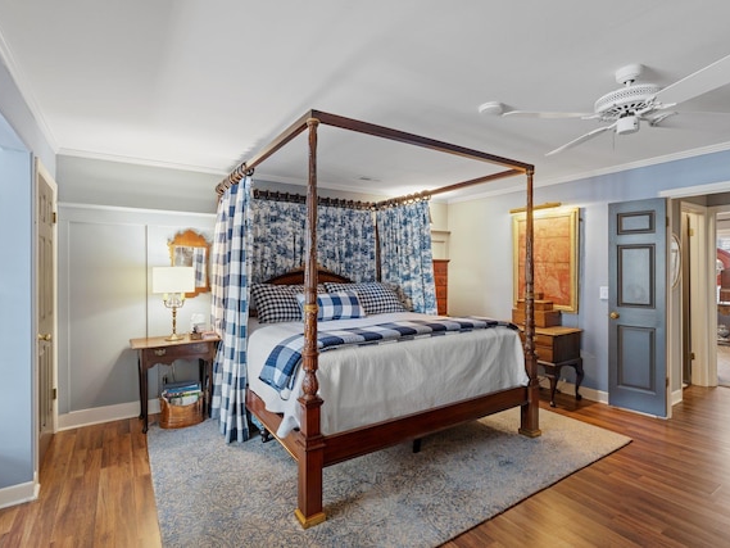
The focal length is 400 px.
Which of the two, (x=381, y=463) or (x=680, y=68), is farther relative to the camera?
(x=381, y=463)

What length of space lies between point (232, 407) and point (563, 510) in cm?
234

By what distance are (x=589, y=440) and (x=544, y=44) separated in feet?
9.60

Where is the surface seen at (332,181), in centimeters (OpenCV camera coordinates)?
(-39, -110, 472)

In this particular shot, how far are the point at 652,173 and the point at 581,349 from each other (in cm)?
192

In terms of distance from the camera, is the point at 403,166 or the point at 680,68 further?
the point at 403,166

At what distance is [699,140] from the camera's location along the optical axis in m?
3.35

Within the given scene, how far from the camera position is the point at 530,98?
2519 mm

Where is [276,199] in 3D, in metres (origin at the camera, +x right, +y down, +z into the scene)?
(-0.99, -0.83, 4.38)

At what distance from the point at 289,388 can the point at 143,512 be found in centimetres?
107

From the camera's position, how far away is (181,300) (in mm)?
3719

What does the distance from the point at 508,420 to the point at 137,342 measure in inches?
134

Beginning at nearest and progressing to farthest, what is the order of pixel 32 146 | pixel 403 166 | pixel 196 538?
pixel 196 538
pixel 32 146
pixel 403 166

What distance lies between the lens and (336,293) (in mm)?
4137

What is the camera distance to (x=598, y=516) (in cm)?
227

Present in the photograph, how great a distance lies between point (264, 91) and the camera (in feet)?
7.83

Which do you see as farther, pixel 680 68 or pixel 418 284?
pixel 418 284

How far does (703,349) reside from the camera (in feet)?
15.7

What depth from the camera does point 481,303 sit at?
551 centimetres

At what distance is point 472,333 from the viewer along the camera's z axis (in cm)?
309

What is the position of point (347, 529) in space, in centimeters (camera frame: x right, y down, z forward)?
(-10, 135, 210)

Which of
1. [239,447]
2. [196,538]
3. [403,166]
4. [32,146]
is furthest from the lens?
[403,166]

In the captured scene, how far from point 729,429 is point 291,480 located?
3.73m
